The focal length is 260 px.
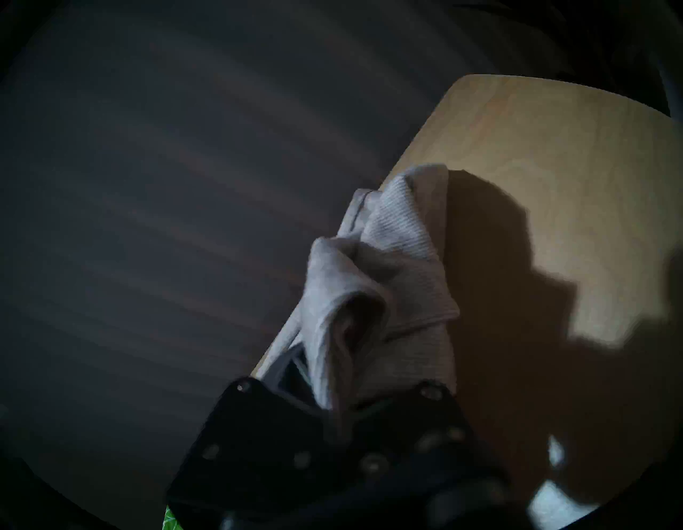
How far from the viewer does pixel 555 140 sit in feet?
0.463

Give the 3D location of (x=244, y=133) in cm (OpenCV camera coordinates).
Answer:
(-24.4, -34.2, 65.2)

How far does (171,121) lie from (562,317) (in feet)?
2.654

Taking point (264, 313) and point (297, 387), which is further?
point (264, 313)

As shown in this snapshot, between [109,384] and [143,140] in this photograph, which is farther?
[109,384]

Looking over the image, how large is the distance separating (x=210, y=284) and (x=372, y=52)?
2.863 ft

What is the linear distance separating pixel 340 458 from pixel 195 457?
3.4cm

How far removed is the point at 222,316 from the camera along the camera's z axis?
3.237ft

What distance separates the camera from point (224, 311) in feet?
3.193

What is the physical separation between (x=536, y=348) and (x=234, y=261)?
876 millimetres

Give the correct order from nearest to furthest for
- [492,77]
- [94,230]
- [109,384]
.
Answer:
[492,77] < [94,230] < [109,384]

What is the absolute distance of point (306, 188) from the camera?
0.782 m

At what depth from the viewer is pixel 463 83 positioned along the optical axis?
0.759 feet

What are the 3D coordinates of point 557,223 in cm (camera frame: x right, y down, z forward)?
(12.3, -2.2, 12.9)

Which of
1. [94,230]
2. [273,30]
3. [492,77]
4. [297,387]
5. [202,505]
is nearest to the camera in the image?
[202,505]

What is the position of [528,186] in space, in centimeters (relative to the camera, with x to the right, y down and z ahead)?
(12.1, -4.8, 15.0)

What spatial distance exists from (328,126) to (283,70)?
179 millimetres

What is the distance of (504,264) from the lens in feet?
0.486

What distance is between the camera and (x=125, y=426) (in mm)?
1218

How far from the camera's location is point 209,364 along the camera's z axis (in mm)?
1107

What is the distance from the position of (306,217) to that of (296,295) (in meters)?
0.335

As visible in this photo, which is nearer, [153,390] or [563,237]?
[563,237]

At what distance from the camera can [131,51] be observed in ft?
1.521
